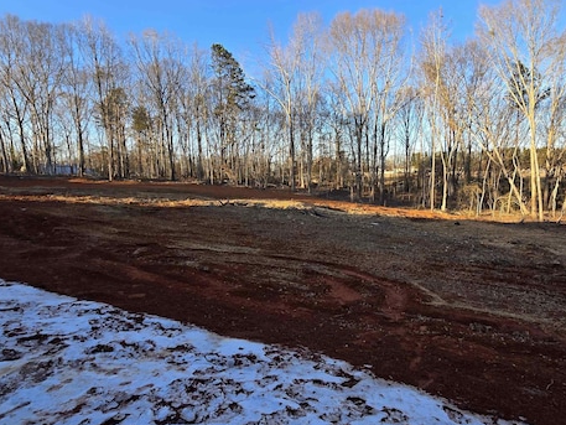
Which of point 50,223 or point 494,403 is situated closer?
point 494,403

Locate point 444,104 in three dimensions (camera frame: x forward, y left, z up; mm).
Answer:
(27170, -12903, 8583)

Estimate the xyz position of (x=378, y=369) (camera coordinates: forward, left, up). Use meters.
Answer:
(4.12, -1.16, -1.89)

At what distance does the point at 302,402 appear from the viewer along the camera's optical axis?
329cm

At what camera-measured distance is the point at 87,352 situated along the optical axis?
13.1 ft

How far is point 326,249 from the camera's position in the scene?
1059 cm

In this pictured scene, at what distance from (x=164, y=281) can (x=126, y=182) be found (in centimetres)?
2790

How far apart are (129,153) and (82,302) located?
56676 millimetres

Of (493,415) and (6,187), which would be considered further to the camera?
(6,187)

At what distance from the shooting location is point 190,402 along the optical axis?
3.18m

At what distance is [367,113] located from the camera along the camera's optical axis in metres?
31.8

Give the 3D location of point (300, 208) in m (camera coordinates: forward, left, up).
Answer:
(18.56, -0.98, 0.19)

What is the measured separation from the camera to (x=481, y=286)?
7.64 meters

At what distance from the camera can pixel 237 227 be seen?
1326 cm

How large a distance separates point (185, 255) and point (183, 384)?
5455 millimetres

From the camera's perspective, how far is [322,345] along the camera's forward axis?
15.5 feet

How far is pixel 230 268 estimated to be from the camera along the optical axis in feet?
26.4

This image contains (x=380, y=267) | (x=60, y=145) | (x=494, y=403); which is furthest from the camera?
(x=60, y=145)

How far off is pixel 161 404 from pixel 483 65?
3152 cm

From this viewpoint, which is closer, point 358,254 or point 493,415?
point 493,415

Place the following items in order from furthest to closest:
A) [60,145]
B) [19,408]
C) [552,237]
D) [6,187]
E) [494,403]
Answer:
[60,145], [6,187], [552,237], [494,403], [19,408]

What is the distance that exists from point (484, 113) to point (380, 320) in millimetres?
26042

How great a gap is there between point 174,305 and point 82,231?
20.1 feet
